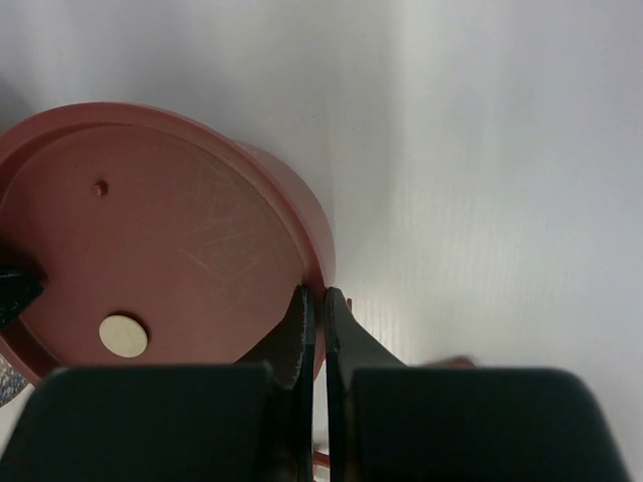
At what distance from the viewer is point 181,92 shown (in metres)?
0.229

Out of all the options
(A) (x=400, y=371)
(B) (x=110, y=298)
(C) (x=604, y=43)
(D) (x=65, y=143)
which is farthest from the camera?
(C) (x=604, y=43)

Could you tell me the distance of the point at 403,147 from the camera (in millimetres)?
227

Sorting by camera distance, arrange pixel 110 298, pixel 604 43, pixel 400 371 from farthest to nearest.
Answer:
pixel 604 43, pixel 110 298, pixel 400 371

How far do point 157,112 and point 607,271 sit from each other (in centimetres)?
25.6

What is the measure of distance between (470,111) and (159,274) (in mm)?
182

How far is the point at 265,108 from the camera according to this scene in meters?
0.228

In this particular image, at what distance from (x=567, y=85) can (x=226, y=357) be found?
0.224m

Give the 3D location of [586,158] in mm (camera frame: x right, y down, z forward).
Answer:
(147, -49, 220)

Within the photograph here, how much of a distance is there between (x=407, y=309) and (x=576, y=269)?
104 millimetres

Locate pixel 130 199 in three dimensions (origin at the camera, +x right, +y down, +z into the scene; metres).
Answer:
(-0.074, -0.017, 0.147)

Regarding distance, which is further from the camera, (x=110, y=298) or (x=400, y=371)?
(x=110, y=298)

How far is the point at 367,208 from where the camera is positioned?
0.780ft

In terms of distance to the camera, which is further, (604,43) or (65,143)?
(604,43)

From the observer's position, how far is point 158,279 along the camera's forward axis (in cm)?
15.8

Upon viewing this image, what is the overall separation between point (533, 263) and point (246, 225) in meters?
0.182

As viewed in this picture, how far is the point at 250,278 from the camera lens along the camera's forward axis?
15.4cm

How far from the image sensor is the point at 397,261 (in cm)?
24.5

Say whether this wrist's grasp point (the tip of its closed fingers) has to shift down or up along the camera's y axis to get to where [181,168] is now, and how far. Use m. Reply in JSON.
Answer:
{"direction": "up", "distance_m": 0.047}

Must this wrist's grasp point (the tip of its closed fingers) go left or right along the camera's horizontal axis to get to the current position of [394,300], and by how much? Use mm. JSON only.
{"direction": "right", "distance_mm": 46}

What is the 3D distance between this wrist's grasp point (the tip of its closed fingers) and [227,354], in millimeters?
51

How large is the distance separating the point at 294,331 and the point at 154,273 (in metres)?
0.085

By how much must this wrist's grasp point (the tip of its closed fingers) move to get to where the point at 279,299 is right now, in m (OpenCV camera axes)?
(-0.016, 0.002, 0.006)

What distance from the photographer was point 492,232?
23.5 cm

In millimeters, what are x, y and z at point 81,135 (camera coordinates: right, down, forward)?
(-88, -40, 140)

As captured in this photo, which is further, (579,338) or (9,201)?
(579,338)

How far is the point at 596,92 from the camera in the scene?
21.1 cm
